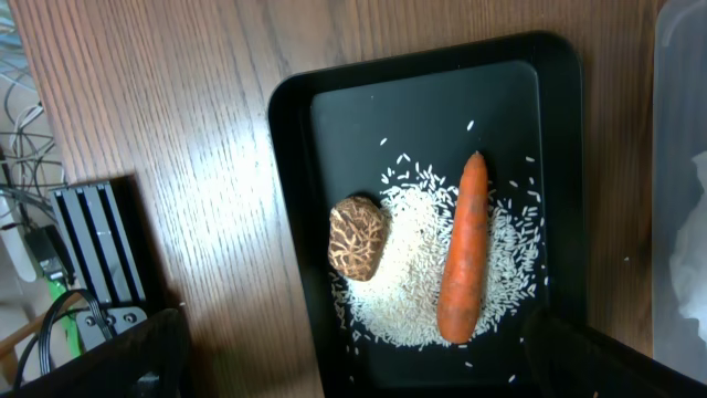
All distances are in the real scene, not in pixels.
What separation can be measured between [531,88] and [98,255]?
358 millimetres

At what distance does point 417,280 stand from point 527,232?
0.287 ft

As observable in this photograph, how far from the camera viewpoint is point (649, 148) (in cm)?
23.6

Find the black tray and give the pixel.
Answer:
[289, 166]

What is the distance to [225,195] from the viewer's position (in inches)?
11.42

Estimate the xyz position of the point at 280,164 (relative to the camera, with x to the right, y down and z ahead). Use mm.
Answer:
(-51, -24, 239)

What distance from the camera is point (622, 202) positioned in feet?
0.809

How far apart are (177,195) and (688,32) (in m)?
0.372

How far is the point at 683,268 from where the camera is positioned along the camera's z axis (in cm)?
24.2

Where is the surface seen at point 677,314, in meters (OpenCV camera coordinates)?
(0.229, 0.081, 0.253)

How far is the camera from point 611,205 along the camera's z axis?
0.813ft

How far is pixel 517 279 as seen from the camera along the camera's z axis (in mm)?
268

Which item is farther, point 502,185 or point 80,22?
point 80,22

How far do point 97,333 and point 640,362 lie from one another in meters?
0.376

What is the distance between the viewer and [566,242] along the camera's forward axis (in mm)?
237

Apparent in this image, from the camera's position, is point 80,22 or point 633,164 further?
point 80,22

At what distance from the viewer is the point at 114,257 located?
0.968 ft

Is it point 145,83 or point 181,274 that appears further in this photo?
point 181,274
